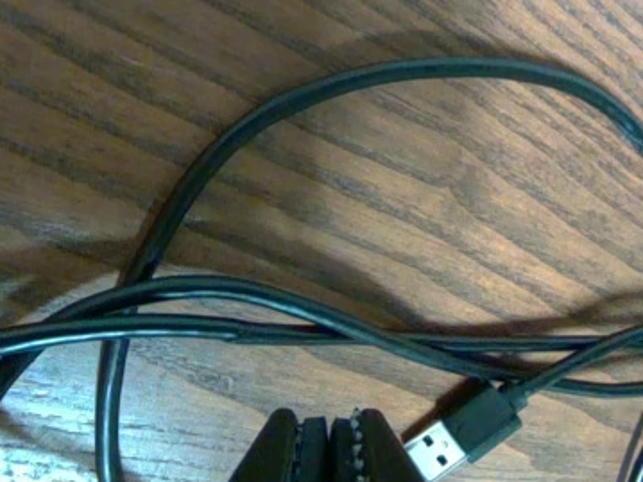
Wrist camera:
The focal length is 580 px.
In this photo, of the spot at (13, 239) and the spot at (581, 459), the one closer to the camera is the spot at (13, 239).
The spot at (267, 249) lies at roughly 12.7 centimetres from the camera.
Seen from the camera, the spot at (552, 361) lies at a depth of 17.2 centimetres.
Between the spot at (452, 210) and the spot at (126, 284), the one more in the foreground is the spot at (126, 284).
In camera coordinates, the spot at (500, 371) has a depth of 16.2 centimetres.
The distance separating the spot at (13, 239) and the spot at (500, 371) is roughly 12.5 centimetres.
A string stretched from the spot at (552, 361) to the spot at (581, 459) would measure 4.5 centimetres.
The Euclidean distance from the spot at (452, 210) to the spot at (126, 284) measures 7.8 centimetres.
